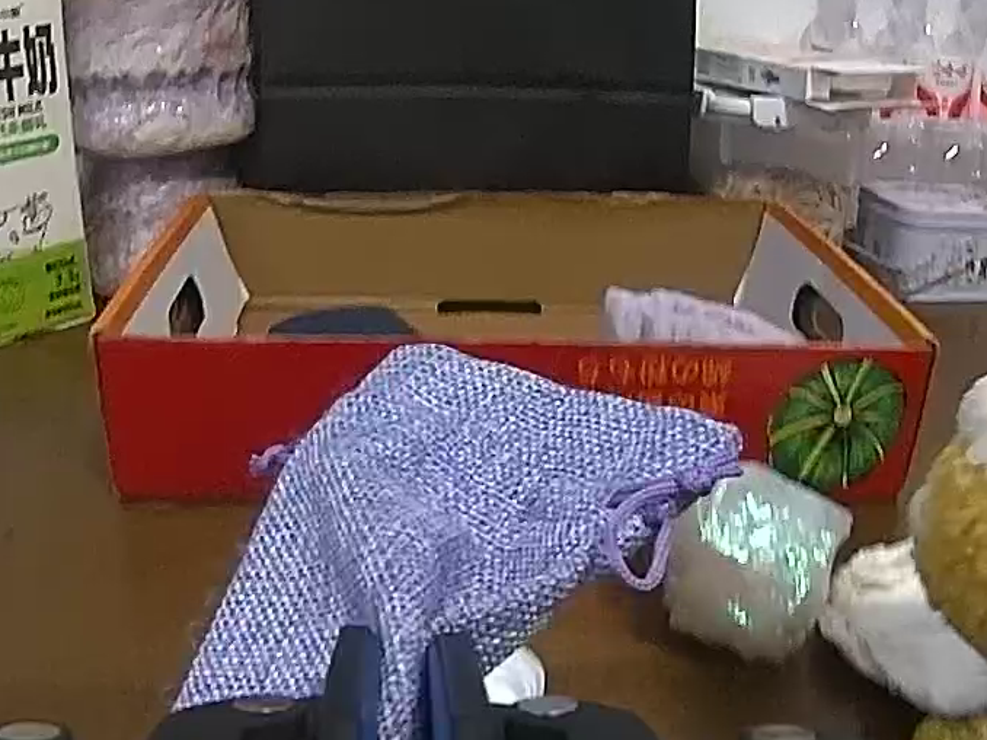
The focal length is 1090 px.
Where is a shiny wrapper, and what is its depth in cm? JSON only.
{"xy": [756, 551], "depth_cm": 30.2}
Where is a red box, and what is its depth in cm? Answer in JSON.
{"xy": [497, 276], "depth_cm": 60.7}
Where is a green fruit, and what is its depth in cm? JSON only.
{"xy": [836, 420], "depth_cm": 39.6}
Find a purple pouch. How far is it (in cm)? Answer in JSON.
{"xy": [465, 493], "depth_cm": 18.3}
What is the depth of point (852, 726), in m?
0.294
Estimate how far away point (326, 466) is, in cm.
19.4
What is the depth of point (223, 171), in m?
0.614
